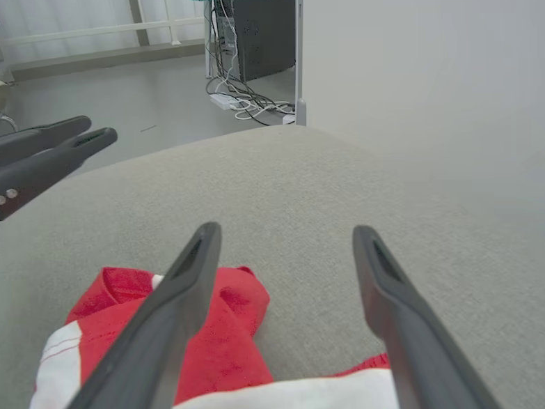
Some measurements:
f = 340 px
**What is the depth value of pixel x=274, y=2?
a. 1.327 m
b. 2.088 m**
b

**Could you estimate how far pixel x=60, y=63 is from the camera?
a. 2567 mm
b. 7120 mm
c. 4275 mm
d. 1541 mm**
a

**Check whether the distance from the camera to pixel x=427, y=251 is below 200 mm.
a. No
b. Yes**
a

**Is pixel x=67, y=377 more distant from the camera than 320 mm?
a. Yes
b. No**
b

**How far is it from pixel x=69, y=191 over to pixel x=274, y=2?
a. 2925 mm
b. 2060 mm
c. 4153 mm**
b

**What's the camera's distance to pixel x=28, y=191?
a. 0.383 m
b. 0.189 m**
b

